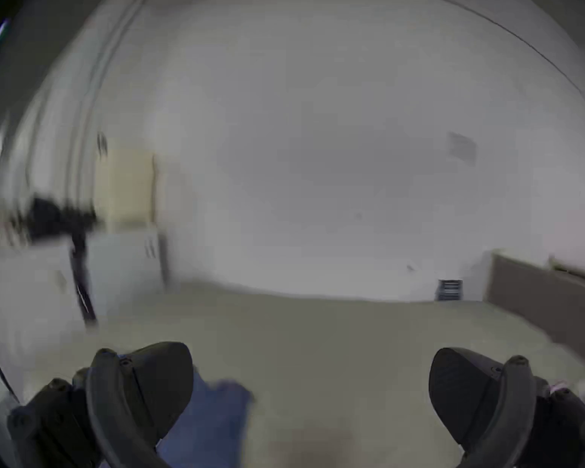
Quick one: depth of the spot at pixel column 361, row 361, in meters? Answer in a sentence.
The depth is 0.585 meters.

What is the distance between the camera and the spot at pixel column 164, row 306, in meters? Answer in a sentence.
I'd say 1.036 meters.

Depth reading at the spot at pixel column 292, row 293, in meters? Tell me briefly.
About 1.223 meters.

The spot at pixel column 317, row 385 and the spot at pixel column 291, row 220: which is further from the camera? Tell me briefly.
Farther: the spot at pixel column 291, row 220

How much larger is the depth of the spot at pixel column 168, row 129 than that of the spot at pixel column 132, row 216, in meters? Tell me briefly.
Roughly 0.187 meters farther from the camera.

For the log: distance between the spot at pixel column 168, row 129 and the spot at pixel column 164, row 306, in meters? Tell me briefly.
Just about 1.217 meters.

